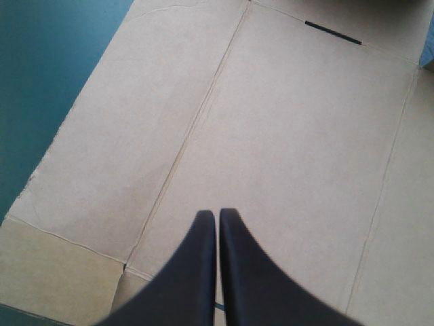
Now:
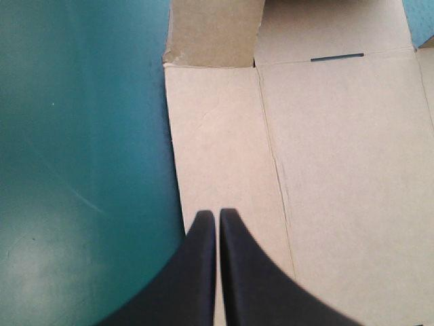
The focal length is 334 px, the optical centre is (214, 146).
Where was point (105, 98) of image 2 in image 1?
out of view
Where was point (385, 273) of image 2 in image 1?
out of view
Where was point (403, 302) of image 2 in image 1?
out of view
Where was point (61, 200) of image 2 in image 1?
out of view
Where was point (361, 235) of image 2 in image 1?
out of view
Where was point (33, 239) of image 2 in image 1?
out of view
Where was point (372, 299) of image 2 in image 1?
out of view
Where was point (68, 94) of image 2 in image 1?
out of view
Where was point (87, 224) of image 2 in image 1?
out of view
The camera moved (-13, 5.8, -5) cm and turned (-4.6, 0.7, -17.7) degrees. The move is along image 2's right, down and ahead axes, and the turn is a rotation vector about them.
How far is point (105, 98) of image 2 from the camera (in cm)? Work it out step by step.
In image 1: out of view, so can't triangulate
Depth: about 32.3 cm
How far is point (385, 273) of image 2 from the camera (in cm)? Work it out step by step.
In image 1: out of view, so can't triangulate
Depth: about 32.7 cm
